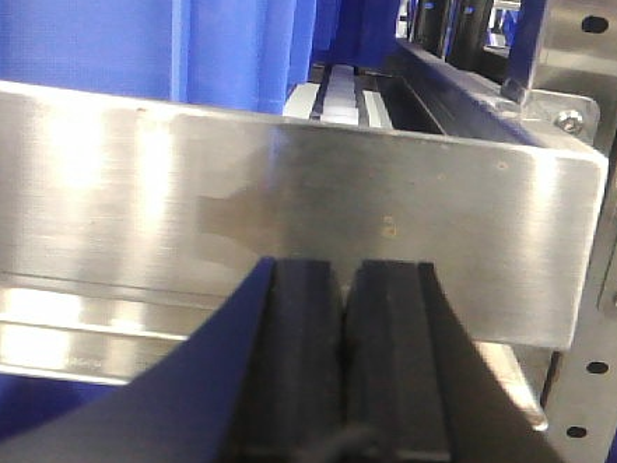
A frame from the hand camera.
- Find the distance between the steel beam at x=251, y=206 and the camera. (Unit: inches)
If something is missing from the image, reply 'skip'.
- Maybe 8.9 inches.
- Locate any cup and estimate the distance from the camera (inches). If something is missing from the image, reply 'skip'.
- skip
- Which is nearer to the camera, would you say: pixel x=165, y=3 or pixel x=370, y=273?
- That would be pixel x=370, y=273.
